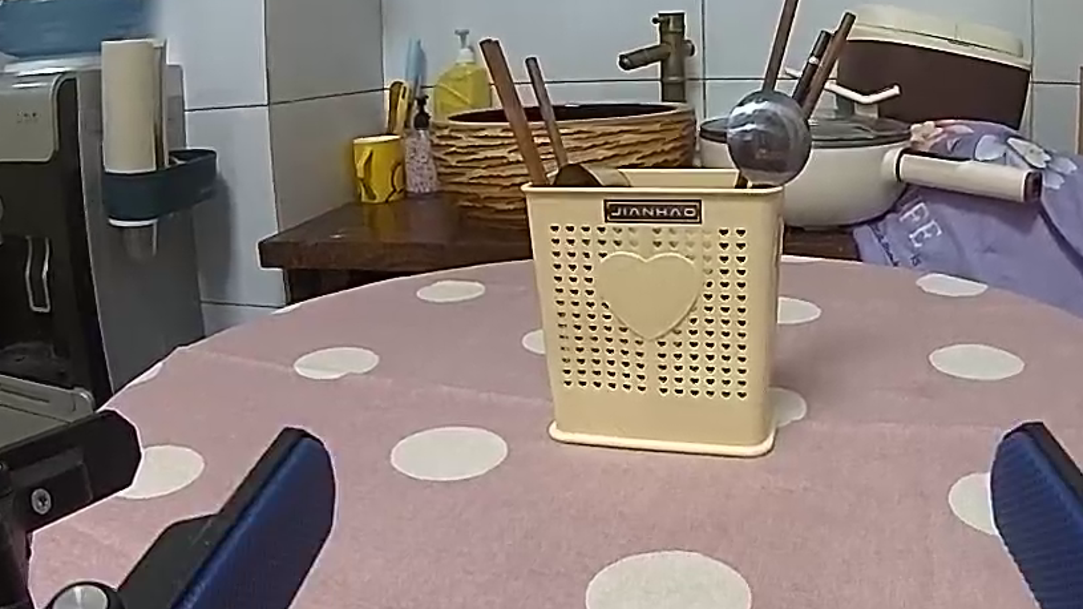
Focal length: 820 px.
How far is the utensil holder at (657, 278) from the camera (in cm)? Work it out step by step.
Actual span: about 13.2 cm
Edges: (542, 312), (776, 312)
Apparent span = 776 - 542 = 234 px
Depth = focal length * actual span / apparent span = 820 * 13.2 / 234 = 46.3 cm
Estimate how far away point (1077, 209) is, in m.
0.861
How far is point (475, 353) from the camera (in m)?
0.622
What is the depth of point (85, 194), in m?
0.853
